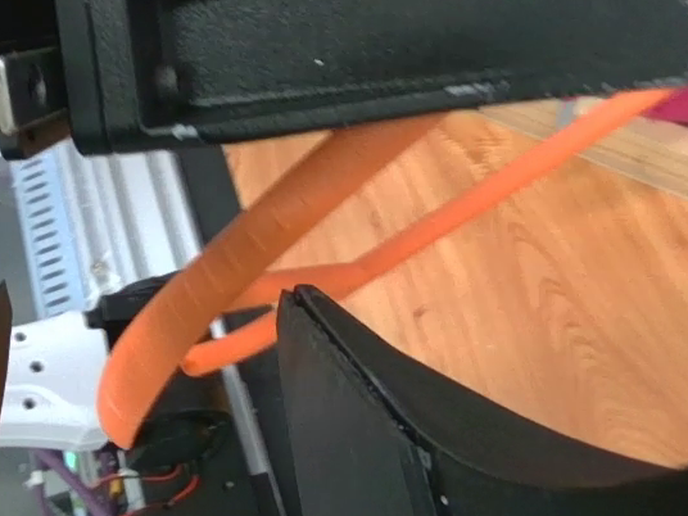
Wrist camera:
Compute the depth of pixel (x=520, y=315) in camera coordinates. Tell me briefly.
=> From the lens, pixel (x=520, y=315) is about 56.0cm away.
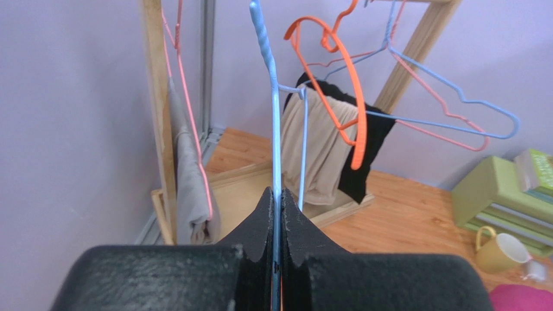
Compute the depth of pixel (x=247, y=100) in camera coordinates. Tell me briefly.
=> From the lens, pixel (x=247, y=100) is about 89.6cm away.
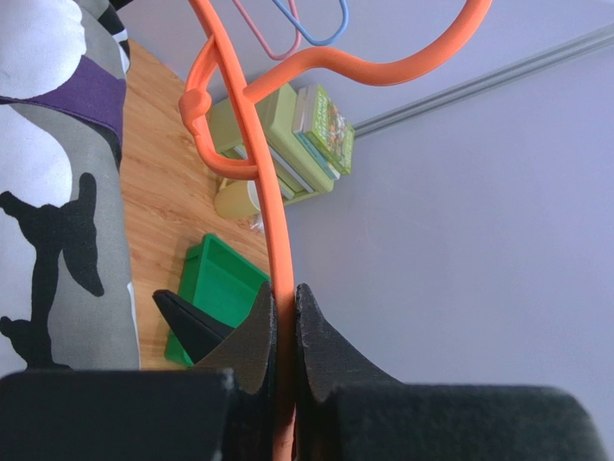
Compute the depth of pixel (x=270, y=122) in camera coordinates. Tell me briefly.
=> From the lens, pixel (x=270, y=122) is about 86.0cm away.
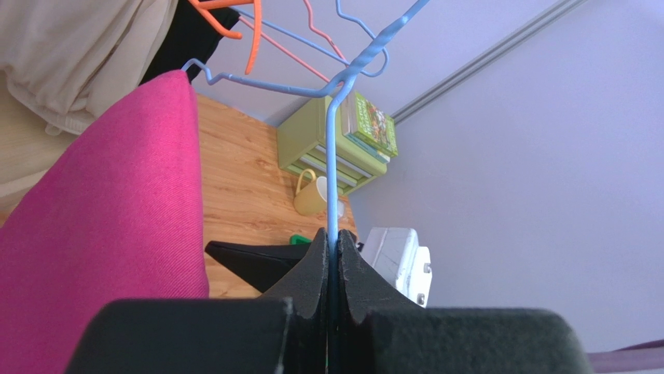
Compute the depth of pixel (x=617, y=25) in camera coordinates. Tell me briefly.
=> From the lens, pixel (x=617, y=25) is about 78.5cm away.
